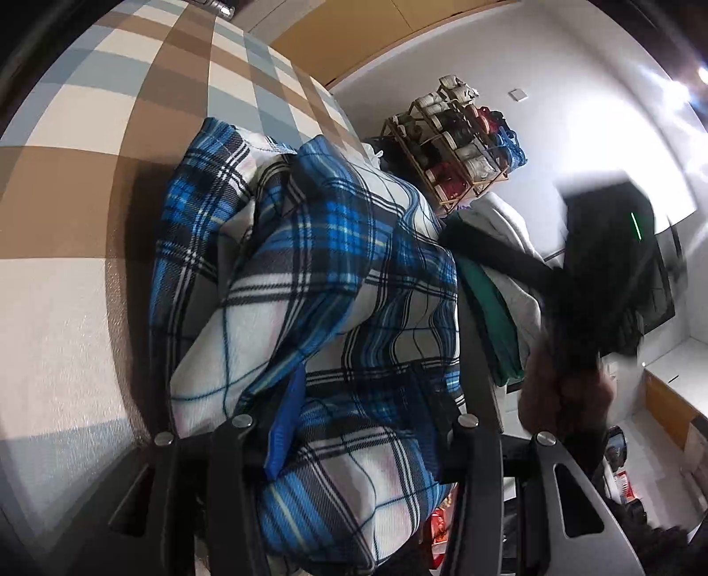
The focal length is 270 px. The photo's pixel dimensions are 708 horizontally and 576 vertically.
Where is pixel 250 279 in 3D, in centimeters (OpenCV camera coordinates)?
(-3.4, -0.8, 8.3)

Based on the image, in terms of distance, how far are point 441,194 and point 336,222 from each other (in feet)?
3.966

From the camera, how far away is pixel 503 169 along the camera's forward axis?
982 millimetres

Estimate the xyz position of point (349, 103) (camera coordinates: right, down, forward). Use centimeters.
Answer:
(-4.1, -142.8, 156.0)

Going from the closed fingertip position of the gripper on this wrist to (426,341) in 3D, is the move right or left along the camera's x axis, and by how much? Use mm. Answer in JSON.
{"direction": "right", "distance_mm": 36}

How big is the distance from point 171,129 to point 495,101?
183.1 cm

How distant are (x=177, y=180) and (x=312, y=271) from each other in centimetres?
6.8

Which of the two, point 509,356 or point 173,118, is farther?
point 509,356

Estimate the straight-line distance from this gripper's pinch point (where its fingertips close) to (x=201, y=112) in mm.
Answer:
214

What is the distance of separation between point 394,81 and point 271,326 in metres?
2.026

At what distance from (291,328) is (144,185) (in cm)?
10.8

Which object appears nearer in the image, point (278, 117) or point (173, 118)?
point (173, 118)

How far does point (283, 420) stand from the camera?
85 mm

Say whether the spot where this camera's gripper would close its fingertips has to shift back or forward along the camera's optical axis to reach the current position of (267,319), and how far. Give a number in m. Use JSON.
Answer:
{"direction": "back", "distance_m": 0.045}

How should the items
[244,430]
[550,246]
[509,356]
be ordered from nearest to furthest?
[244,430] < [509,356] < [550,246]

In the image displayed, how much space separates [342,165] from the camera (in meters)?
0.104

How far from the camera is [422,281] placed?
13.0cm

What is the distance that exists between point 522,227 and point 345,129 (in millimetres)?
351

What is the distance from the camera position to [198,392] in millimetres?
75

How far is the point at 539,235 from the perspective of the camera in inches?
48.05

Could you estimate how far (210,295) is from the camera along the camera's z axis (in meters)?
0.100

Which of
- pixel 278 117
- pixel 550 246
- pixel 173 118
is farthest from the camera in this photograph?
pixel 550 246

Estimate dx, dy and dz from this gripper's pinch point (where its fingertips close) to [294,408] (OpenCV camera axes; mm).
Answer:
(-23, 5, -33)

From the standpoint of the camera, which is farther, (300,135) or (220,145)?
(300,135)

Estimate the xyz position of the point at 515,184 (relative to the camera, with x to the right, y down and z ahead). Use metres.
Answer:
(0.887, -0.668, 1.225)

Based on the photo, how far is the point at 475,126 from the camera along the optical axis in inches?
38.91

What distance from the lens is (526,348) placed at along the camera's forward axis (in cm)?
32.0
